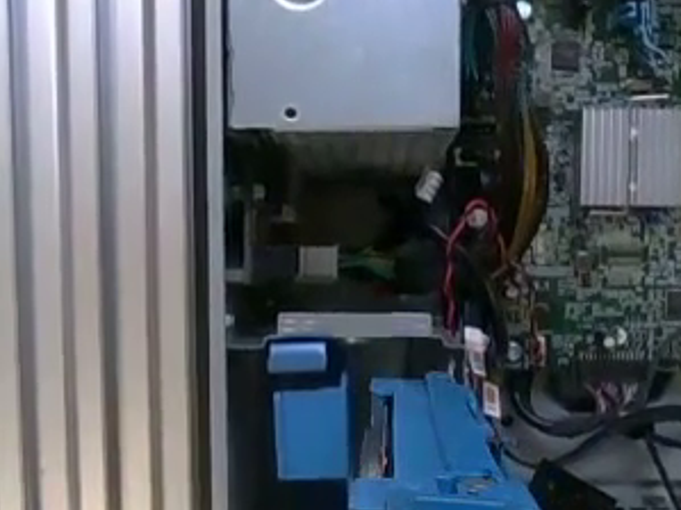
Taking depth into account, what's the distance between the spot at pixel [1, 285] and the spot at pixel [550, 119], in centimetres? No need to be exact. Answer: 26 cm.
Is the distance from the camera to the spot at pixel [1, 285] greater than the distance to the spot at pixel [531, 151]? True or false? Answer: True.
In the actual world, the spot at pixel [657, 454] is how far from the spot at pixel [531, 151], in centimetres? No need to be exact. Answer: 15 cm.
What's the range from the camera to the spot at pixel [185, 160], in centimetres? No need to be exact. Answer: 41 cm.
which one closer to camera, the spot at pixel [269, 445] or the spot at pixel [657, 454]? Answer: The spot at pixel [269, 445].
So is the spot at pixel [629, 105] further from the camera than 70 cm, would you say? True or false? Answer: False.
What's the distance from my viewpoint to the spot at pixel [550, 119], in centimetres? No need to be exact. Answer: 39 cm.
